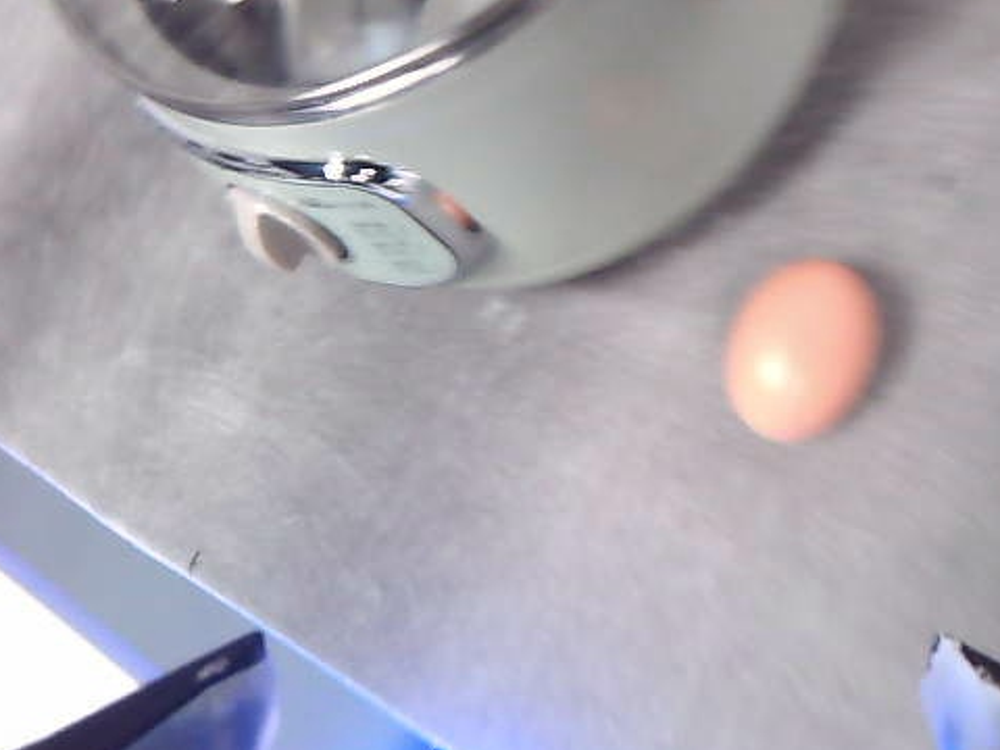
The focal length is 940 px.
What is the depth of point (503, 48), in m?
0.23
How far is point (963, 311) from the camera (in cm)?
30.7
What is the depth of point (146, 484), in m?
0.42
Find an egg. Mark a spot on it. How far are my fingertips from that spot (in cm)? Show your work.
Where the fingertips would meet: at (603, 657), depth ≈ 13.4 cm
Egg: at (805, 348), depth ≈ 28.9 cm
Ahead = object depth - fingertip depth = 28.9 - 13.4 = 15.5 cm
Right of the fingertips ≈ 6.2 cm
Down from the fingertips ≈ -6.5 cm
Total distance = √(ahead² + right² + down²) = √(15.5² + 6.2² + (-6.5)²) = 17.9 cm
